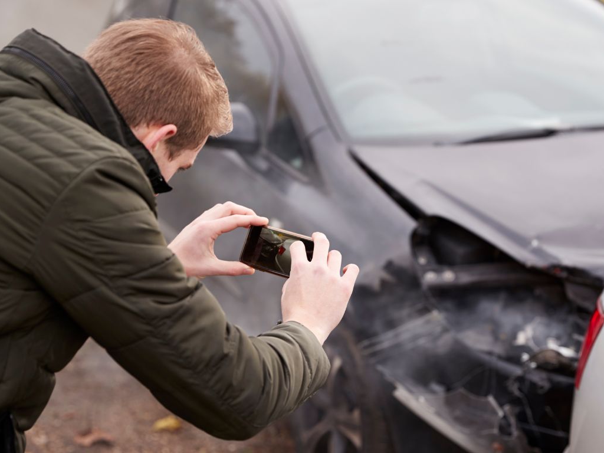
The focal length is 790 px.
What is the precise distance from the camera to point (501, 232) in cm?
230

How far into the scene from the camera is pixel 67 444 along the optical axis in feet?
10.3

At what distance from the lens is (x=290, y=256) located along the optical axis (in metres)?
1.64

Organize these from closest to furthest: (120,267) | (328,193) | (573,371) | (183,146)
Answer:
(120,267) < (183,146) < (573,371) < (328,193)

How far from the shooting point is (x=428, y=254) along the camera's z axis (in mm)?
2474

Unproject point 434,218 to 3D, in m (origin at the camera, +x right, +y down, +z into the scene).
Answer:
(0.41, -0.02, 2.45)

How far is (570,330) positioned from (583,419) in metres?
0.57

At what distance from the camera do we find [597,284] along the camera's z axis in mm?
2166

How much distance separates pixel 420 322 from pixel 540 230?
17.5 inches

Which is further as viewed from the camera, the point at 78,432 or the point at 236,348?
the point at 78,432

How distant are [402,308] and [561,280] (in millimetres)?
473

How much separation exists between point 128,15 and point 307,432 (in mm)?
2333

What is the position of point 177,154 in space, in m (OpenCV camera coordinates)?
(-0.23, -0.13, 1.46)

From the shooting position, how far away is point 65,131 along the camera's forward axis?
1230mm

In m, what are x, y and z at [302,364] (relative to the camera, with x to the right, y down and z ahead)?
(0.00, 0.24, 1.38)

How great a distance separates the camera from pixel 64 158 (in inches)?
46.9

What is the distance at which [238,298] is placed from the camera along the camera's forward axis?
9.93 ft

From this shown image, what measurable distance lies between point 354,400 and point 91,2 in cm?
781

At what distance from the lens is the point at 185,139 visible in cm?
143

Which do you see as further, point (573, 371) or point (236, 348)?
point (573, 371)

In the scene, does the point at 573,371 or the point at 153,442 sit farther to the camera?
the point at 153,442

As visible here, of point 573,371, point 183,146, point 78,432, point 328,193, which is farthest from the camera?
point 78,432

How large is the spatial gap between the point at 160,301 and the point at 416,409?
1.26 metres
